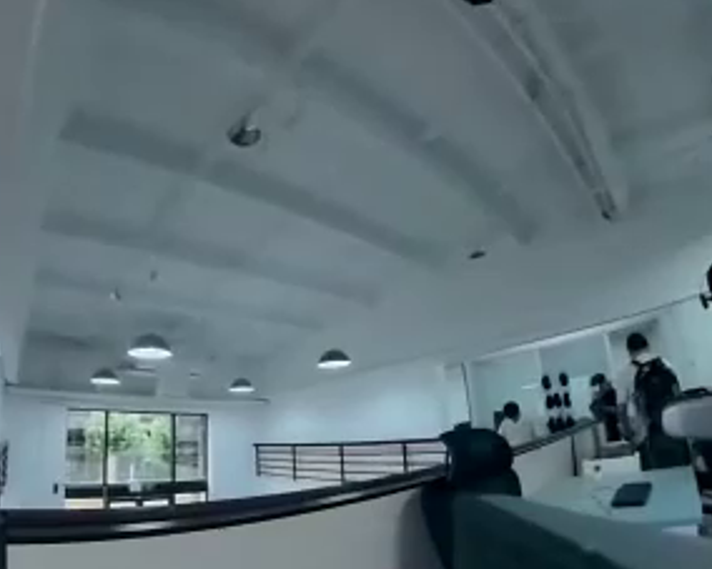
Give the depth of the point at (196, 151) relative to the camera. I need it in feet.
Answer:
Approximately 10.4 ft
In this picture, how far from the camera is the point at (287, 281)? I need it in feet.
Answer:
Approximately 18.1 ft
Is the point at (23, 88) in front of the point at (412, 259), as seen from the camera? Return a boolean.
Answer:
True
